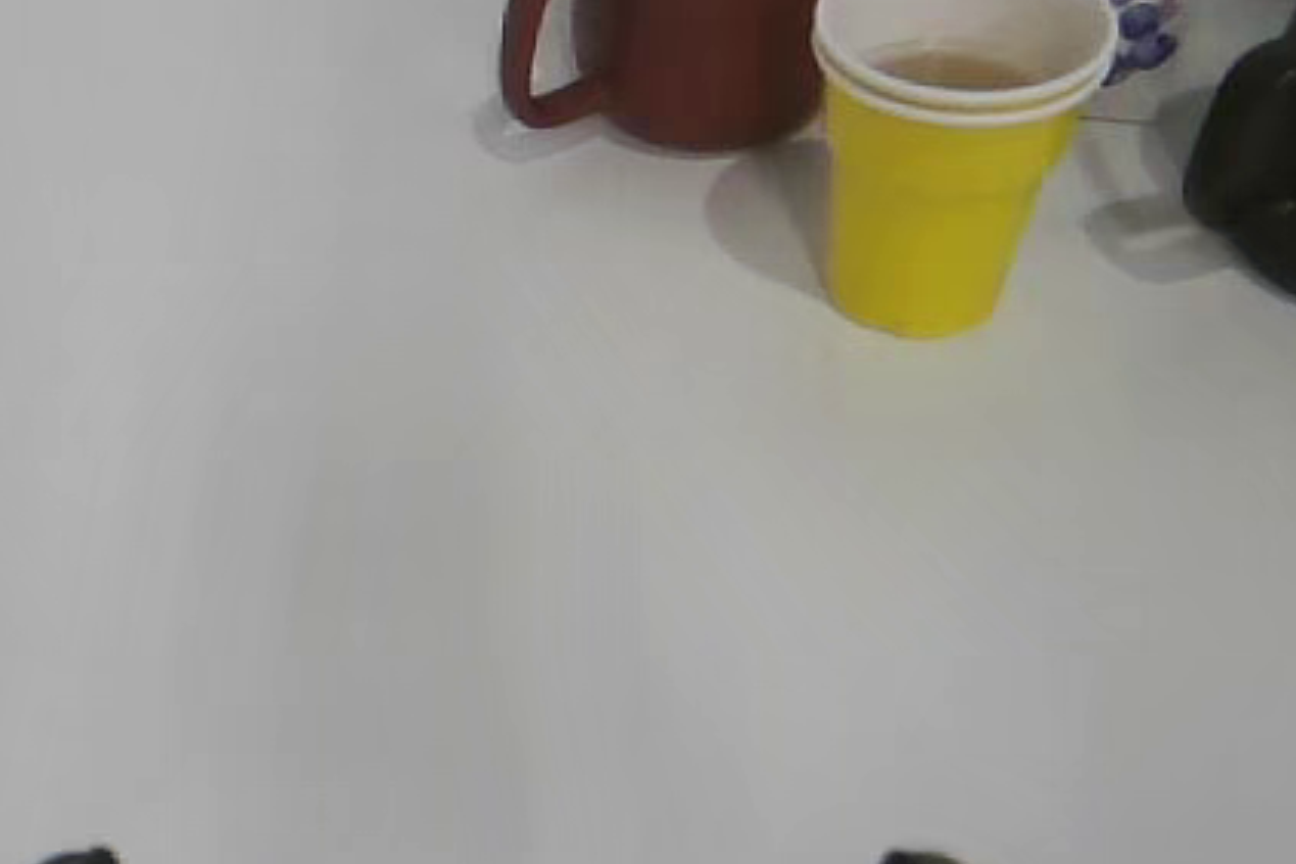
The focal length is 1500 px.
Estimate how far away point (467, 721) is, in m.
0.342
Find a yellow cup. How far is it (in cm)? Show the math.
Pixel: (939, 170)
Opposite edges: (831, 142), (1067, 142)
Size in pixels = 1067 - 831 = 236 px
Physical size ≈ 5.6 cm
Distance = focal length * physical size / size in pixels = 1500 * 5.6 / 236 = 35.6 cm
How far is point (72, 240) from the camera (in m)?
0.474
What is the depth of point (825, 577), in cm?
36.2
